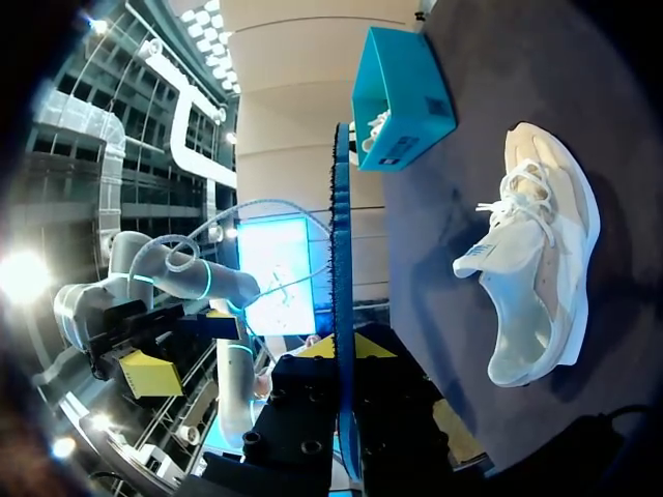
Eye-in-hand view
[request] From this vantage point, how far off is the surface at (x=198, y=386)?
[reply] 5.03 metres
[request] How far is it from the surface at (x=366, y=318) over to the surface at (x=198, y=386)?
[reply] 7.00 metres
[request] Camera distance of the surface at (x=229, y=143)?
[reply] 5.25 metres
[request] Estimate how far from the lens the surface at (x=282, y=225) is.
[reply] 1.83 metres
